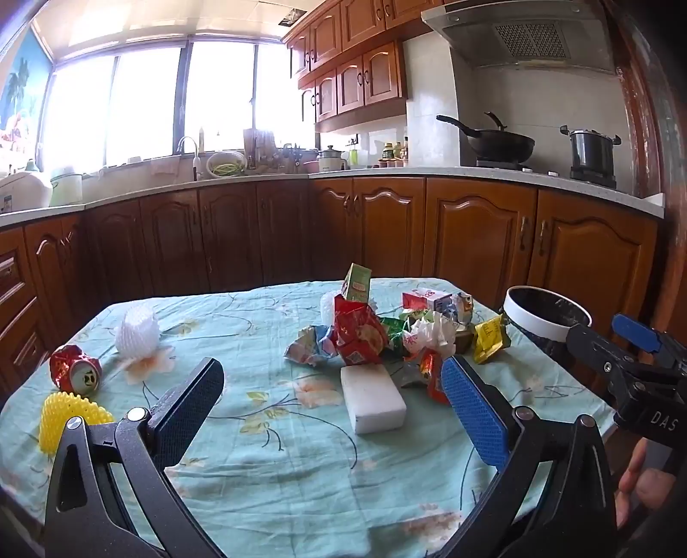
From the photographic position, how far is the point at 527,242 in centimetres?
66.7

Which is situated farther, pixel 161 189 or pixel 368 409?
pixel 161 189

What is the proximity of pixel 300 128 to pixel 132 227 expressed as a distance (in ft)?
5.628

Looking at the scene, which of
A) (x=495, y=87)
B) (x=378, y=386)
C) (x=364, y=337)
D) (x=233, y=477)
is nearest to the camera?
(x=233, y=477)

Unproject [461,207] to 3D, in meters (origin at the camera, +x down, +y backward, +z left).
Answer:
(-0.267, -0.846, -0.472)

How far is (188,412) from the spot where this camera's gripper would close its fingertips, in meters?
0.075

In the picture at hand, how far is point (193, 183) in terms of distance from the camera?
1255 mm

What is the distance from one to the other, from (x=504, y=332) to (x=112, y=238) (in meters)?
1.633

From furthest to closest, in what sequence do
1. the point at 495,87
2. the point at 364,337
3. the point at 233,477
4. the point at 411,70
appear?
the point at 411,70 > the point at 495,87 > the point at 364,337 > the point at 233,477

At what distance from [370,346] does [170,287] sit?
142.0cm

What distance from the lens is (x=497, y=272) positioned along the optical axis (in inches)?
30.94

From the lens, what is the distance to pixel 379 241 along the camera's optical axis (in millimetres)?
1252

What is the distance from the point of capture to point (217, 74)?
1.601 m

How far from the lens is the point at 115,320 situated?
1.326 feet

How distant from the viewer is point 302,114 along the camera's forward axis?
1.991 meters

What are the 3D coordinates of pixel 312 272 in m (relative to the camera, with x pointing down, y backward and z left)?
(-0.068, -1.848, 0.127)

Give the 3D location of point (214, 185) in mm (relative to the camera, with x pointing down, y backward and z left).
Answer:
(-545, -1329, 656)

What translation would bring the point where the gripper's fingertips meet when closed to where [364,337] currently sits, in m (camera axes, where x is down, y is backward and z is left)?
(0.028, -0.168, -0.039)

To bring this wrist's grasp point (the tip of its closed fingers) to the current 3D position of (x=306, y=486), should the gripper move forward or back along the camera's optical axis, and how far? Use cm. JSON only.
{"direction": "forward", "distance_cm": 3.5}

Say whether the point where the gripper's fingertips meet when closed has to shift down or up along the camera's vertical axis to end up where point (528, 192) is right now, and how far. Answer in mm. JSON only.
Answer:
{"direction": "up", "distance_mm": 314}

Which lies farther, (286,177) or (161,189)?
(286,177)

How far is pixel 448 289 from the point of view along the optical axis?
53.5cm

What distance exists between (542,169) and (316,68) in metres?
1.675

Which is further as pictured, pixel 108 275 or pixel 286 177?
pixel 286 177

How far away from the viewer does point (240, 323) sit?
1.399 ft

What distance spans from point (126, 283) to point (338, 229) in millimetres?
1272

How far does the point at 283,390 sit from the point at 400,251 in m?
0.981
